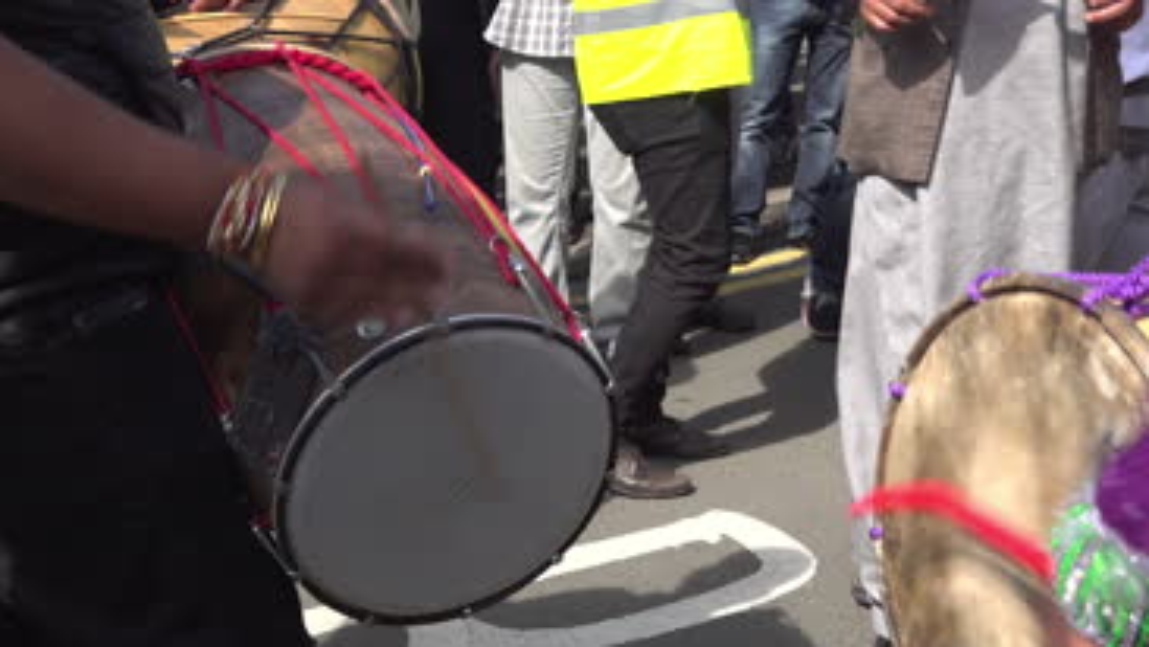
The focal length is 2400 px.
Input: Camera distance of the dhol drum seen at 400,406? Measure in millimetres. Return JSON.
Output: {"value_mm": 2703}
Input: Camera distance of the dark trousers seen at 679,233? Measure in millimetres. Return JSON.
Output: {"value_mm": 4755}
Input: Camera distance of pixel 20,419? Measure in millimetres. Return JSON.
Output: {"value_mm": 2558}
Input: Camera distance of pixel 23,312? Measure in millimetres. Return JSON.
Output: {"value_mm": 2536}
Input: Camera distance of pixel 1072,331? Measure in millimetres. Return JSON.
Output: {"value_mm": 2462}
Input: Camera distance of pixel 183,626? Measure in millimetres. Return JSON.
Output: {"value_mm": 2654}
